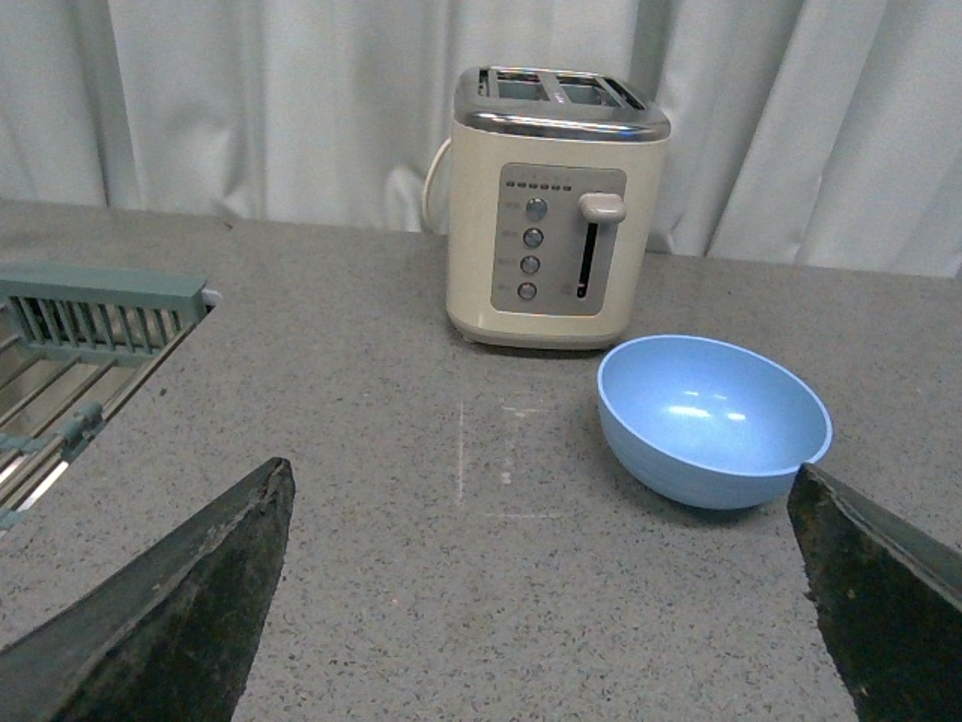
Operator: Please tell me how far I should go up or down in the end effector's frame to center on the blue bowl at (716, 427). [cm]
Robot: It's 17.6 centimeters down.
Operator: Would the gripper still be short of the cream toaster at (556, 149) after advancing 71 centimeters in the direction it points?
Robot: no
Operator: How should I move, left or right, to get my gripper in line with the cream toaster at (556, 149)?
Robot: Easy: right.
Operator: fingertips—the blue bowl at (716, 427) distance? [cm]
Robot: 35.1 centimeters, roughly.
